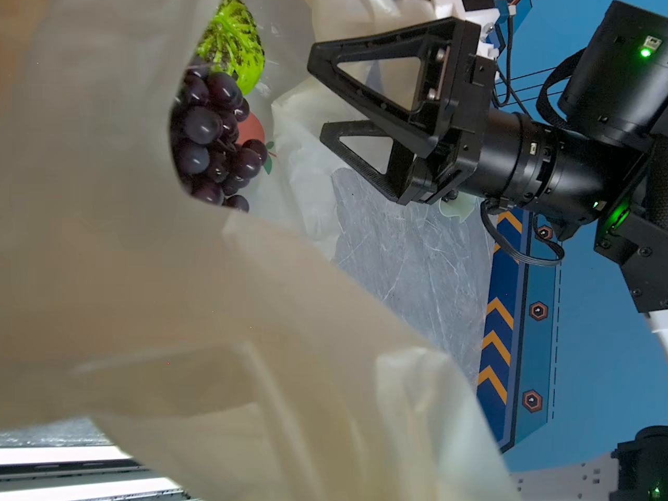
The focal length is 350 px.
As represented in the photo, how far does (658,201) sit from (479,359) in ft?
2.281

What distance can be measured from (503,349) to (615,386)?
0.776 ft

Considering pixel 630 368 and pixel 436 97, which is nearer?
pixel 436 97

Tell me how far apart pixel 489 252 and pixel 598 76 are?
70.5 centimetres

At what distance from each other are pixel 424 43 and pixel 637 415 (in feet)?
2.745

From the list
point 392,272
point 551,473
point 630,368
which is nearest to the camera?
point 551,473

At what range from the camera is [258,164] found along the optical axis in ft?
0.818

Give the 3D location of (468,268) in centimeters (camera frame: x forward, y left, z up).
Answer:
(73.4, -29.6, -3.7)

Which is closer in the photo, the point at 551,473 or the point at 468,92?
the point at 468,92

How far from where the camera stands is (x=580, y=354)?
2.385 feet

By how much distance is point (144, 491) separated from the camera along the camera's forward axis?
0.952ft

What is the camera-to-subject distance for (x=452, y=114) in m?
0.170

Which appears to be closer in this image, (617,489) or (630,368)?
(617,489)

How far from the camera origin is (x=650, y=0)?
52.0 cm

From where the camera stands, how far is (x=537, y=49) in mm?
671

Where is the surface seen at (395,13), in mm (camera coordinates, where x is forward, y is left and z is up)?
(218, -40, 142)

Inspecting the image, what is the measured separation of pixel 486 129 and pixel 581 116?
0.182 ft

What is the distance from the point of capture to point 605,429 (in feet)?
2.166

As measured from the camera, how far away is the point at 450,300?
0.670 meters

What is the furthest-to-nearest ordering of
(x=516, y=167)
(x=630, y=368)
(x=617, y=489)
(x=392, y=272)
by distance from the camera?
1. (x=630, y=368)
2. (x=392, y=272)
3. (x=617, y=489)
4. (x=516, y=167)

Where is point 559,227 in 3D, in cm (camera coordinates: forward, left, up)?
(23.4, -16.4, 1.5)

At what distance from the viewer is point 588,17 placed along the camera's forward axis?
1.899ft

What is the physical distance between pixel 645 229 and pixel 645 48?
0.295 ft
